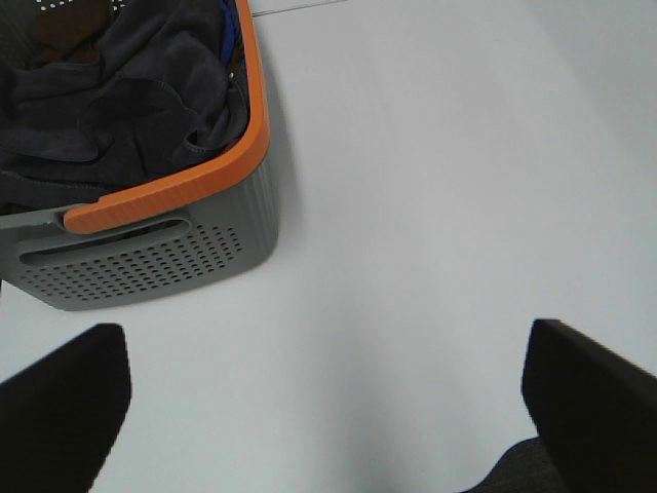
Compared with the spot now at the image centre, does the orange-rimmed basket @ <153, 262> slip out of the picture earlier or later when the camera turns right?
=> earlier
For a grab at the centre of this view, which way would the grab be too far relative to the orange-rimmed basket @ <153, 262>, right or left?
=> right
